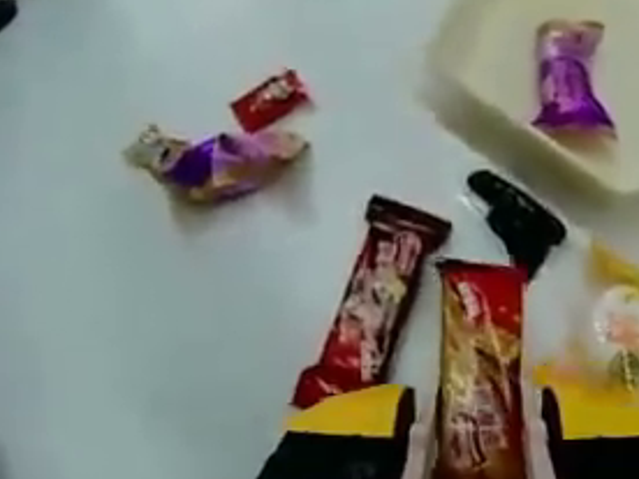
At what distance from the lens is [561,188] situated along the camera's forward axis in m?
0.196

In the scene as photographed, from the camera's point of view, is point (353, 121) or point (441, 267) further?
point (353, 121)

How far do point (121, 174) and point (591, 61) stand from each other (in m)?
0.279

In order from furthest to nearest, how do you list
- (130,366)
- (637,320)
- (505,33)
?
1. (505,33)
2. (130,366)
3. (637,320)

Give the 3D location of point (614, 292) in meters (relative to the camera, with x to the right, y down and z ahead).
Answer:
(0.104, 0.023, 0.153)

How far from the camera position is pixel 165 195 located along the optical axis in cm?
26.1

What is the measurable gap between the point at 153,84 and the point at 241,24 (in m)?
0.077

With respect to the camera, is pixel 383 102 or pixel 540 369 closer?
pixel 540 369

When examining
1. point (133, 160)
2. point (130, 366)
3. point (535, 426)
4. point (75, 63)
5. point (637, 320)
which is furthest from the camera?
point (75, 63)

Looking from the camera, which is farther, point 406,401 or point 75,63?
point 75,63

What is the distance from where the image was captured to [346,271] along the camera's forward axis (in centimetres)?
20.8

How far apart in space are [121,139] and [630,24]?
0.329m

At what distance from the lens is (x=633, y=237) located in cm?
17.6

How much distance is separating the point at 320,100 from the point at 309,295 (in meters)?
0.113

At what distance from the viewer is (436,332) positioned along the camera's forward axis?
0.184 meters

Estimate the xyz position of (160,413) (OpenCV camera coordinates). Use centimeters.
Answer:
(-7.4, 7.6, 20.1)

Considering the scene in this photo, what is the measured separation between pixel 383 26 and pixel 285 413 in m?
0.229

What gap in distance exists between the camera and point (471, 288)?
14.9cm

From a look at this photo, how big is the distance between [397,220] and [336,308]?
0.045 metres

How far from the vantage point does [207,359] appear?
20.7cm

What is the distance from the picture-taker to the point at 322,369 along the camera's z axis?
184mm

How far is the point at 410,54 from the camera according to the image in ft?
0.869

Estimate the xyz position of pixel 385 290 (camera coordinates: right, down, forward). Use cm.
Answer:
(2.5, 2.0, 18.7)
